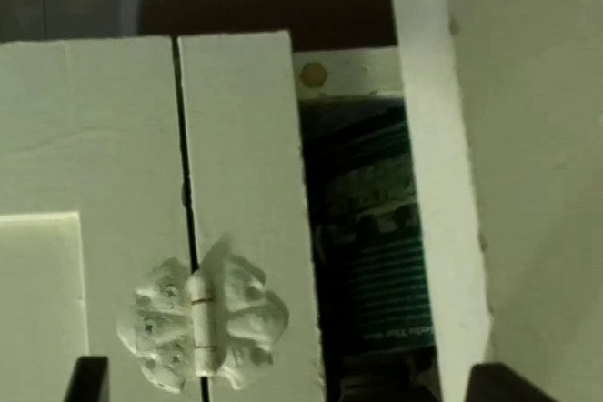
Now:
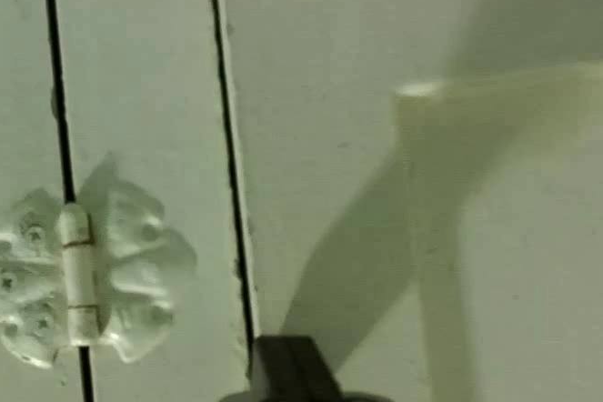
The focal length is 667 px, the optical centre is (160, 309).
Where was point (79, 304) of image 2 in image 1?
[203, 345]
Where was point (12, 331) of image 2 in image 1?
[151, 364]
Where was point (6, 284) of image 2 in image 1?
[148, 328]
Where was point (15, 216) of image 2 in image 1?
[154, 277]
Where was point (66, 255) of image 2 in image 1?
[195, 308]
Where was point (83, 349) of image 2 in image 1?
[203, 379]
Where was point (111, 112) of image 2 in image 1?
[226, 204]
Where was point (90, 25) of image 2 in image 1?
[211, 139]
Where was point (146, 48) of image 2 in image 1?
[253, 159]
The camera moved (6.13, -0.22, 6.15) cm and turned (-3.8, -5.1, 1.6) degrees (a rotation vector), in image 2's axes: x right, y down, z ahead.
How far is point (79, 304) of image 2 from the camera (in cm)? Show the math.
Same point in image 1: (203, 345)
Lens distortion: small
Without the rotation = (203, 345) rotated by (3.8, 5.1, -1.6) degrees = (263, 299)
Disparity in x = 263 − 79 = 184 px
Pixels from centre = 263 − 160 = 103 px
Depth = (focal length × move right − pixels from centre × move ahead) / disparity = (667 × 6.13 − 103 × 6.15) / 184 = (4088.71 − 633.45) / 184 = 3455.26 / 184 = 18.8 cm
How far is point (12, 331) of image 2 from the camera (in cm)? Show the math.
Same point in image 1: (151, 364)
Lens distortion: small
Without the rotation = (151, 364) rotated by (3.8, 5.1, -1.6) degrees = (211, 319)
Disparity in x = 211 − 12 = 199 px
Pixels from centre = 211 − 160 = 51 px
Depth = (focal length × move right − pixels from centre × move ahead) / disparity = (667 × 6.13 − 51 × 6.15) / 199 = (4088.71 − 313.65) / 199 = 3775.06 / 199 = 19.0 cm
